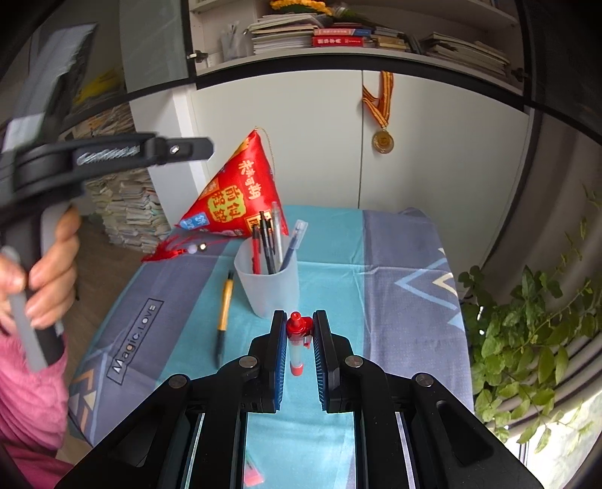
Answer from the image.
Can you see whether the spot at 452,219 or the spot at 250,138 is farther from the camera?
The spot at 452,219.

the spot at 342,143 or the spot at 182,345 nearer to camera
The spot at 182,345.

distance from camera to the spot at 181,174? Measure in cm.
70.3 centimeters.

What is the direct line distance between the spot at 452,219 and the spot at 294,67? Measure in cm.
66.7 centimeters.

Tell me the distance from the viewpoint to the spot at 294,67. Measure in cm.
46.6 centimeters.

